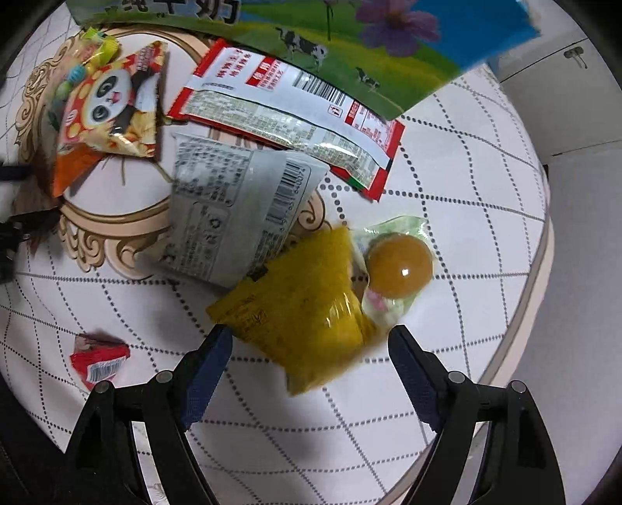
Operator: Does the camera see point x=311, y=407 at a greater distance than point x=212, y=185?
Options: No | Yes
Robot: Yes
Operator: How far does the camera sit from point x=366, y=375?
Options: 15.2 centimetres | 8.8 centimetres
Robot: 15.2 centimetres
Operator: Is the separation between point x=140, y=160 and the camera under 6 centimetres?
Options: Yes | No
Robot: No
